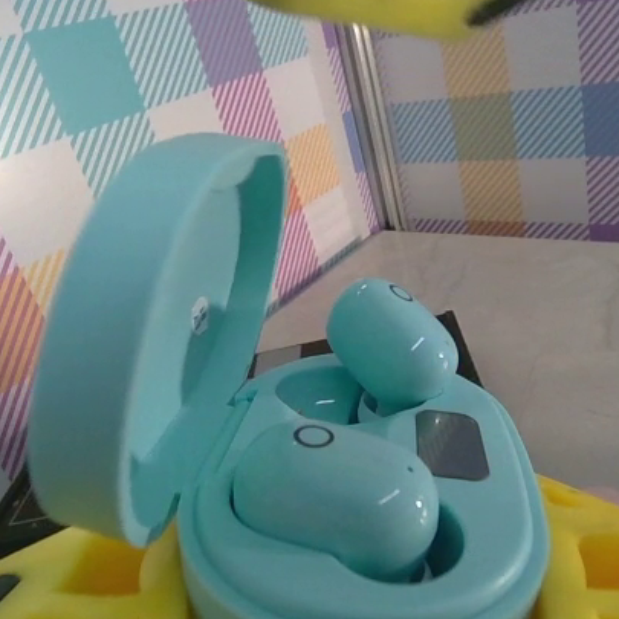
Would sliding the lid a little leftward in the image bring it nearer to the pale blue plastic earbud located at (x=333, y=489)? no
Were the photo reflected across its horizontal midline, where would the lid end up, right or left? left
